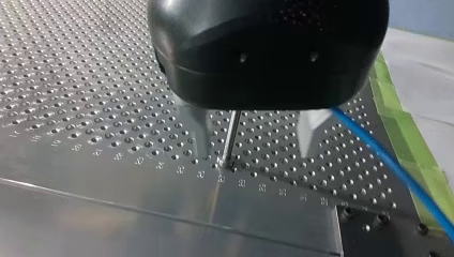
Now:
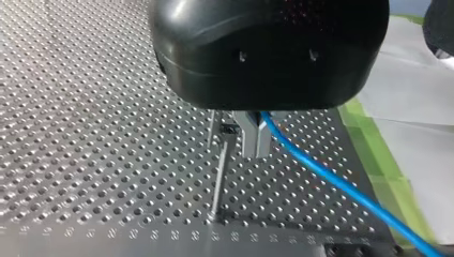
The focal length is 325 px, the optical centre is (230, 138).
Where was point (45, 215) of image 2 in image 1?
[57, 130]
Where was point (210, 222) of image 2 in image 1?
[218, 166]
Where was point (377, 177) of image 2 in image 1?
[408, 162]
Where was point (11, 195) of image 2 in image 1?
[31, 109]
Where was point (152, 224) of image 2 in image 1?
[160, 157]
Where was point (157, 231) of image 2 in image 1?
[164, 164]
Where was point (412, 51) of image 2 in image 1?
out of view
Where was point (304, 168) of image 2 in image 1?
[328, 141]
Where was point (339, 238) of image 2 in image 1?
[356, 205]
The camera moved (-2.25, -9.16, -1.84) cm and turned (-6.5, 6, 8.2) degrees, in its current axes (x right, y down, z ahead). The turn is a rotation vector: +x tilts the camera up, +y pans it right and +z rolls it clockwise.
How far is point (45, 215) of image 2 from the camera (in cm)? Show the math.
Match in image 1: (57, 130)
Lens distortion: small
Without the rotation = (57, 130) rotated by (6.5, -6, -8.2) degrees = (8, 120)
Shift in y = 120 − 215 = -95 px
Pixels from centre = 120 − 138 = -18 px
Depth = (focal length × move down − pixels from centre × move ahead) ÷ shift = (325 × (-9.16) − (-18) × (-1.84)) ÷ (-95) = (-2977 − 33.12) ÷ (-95) = -3010.12 ÷ (-95) = 31.7 cm
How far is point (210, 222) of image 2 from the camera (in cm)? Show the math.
Match in image 1: (218, 166)
Lens distortion: small
Without the rotation = (218, 166) rotated by (6.5, -6, -8.2) degrees = (185, 133)
Shift in y = 133 − 222 = -89 px
Pixels from centre = 133 − 138 = -5 px
Depth = (focal length × move down − pixels from centre × move ahead) ÷ shift = (325 × (-9.16) − (-5) × (-1.84)) ÷ (-89) = (-2977 − 9.2) ÷ (-89) = -2986.2 ÷ (-89) = 33.6 cm
